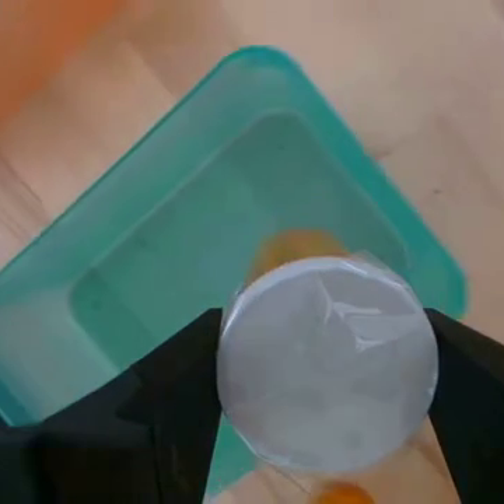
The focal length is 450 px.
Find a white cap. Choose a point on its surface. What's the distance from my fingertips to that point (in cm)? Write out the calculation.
Where the fingertips would meet: at (330, 326), depth: about 10.9 cm
White cap: at (326, 356), depth: about 8.8 cm
Ahead = object depth - fingertip depth = 8.8 - 10.9 = -2.1 cm
Right of the fingertips: about -0.3 cm
Down from the fingertips: about 0.2 cm
Distance = sqrt(ahead^2 + right^2 + down^2) = sqrt((-2.1)^2 + (-0.3)^2 + 0.2^2) = 2.1 cm
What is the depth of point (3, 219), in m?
0.252
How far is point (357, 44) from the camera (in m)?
0.216
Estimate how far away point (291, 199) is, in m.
0.228
